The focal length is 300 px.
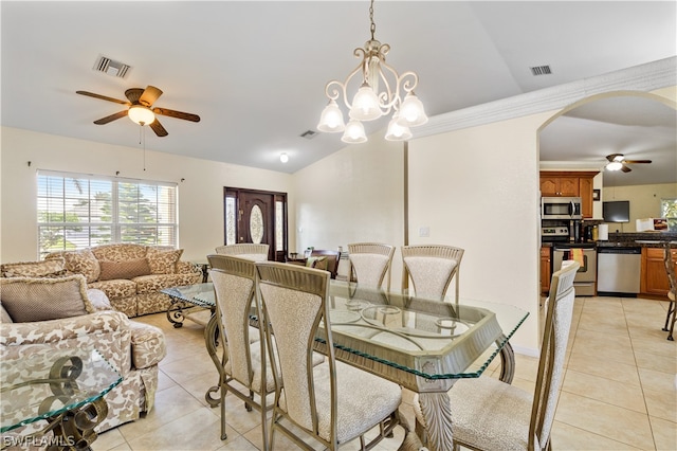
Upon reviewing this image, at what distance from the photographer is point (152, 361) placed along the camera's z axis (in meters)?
2.05

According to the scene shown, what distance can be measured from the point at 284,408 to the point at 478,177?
291cm

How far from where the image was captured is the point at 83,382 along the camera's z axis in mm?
1246

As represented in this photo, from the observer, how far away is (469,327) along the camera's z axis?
152 cm

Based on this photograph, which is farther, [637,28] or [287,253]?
[287,253]

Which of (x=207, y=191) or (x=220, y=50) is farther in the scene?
(x=207, y=191)

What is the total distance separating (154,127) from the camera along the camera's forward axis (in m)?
3.43

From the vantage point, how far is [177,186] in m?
5.25

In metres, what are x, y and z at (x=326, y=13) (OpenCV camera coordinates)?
(-0.11, -1.85, 2.63)

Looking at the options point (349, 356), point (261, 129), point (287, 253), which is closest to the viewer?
point (349, 356)

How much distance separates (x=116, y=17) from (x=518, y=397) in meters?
3.70

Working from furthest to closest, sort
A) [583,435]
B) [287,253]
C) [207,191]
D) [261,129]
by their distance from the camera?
[287,253] → [207,191] → [261,129] → [583,435]

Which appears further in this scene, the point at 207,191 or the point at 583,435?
the point at 207,191

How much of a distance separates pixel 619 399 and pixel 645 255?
4285mm

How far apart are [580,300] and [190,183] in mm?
6935

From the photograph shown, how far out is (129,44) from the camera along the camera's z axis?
2703 mm

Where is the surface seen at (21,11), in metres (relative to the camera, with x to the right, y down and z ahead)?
(-2.39, -1.62, 2.29)

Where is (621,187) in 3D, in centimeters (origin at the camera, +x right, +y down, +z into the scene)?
(633, -84, 677)

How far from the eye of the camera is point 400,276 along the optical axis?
499 centimetres

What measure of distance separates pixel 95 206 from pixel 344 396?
4.97 metres

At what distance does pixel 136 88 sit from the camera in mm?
3100

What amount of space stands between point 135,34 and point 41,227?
3164 millimetres

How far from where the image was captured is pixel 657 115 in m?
3.92
